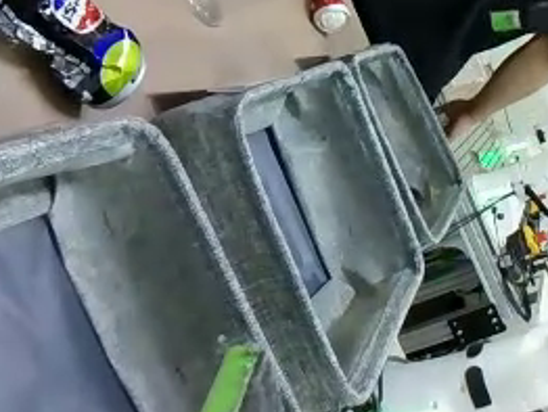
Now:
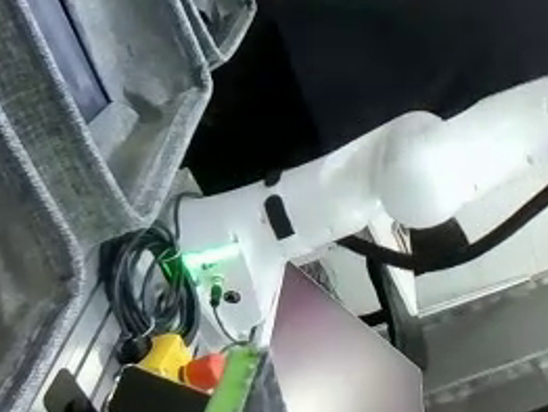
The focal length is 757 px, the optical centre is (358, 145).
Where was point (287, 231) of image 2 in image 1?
[485, 400]
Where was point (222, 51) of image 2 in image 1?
[434, 233]
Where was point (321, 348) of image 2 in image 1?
out of view
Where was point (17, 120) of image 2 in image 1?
[255, 304]
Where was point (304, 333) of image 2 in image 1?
out of view
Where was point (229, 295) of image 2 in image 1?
out of view
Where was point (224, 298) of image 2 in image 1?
out of view
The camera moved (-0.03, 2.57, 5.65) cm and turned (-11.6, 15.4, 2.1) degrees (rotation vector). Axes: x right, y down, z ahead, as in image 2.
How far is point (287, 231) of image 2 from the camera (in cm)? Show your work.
In image 1: (485, 400)
Lens distortion: too large to triangulate
Estimated depth ~ 99.0 cm
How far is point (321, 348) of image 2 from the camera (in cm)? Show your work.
In image 1: out of view, so can't triangulate
Estimated depth ~ 119.9 cm
